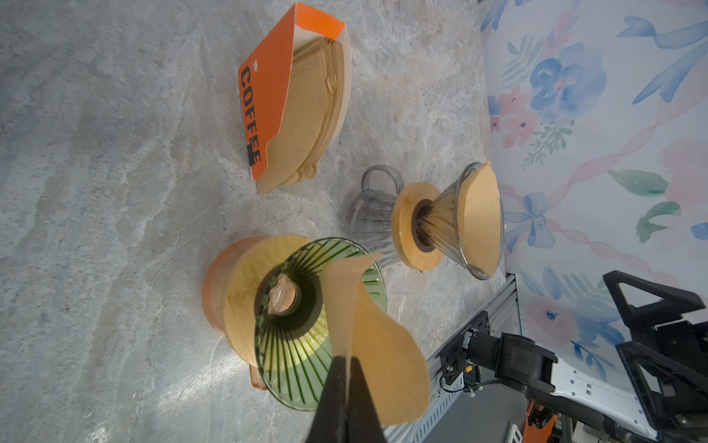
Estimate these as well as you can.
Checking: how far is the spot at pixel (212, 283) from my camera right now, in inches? 9 inches
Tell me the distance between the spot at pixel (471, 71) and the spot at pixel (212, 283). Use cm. 70 centimetres
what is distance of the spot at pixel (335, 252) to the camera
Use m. 0.17 metres
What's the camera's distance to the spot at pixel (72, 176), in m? 0.20 metres
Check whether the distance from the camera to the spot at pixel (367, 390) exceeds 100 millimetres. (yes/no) no
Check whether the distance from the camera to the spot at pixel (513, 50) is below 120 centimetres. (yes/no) yes
